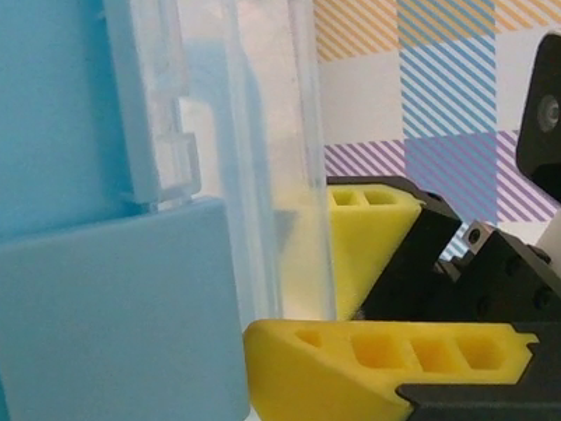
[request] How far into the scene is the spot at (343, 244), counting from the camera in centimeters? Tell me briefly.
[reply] 18.0 cm, roughly.
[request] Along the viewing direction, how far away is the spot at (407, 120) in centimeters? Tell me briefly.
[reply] It's roughly 57.7 cm from the lens.
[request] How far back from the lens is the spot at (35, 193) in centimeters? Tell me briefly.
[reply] Maybe 9.7 cm.
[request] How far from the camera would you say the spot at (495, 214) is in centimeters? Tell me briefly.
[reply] Depth: 55.7 cm.
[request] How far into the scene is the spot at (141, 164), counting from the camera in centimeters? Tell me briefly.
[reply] Somewhere near 10.3 cm.
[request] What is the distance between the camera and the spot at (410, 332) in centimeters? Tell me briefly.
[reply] Around 12.3 cm.
